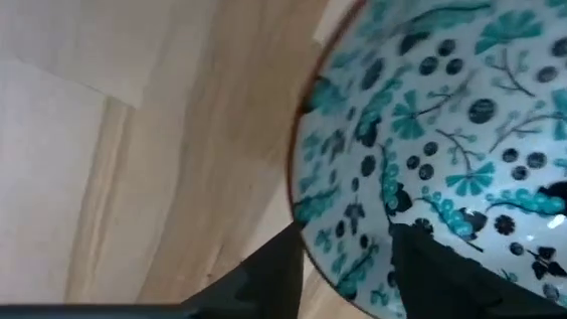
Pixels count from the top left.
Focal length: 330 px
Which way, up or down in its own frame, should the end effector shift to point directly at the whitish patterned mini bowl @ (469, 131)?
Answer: up
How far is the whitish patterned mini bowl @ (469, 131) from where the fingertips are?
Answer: 5.6 centimeters
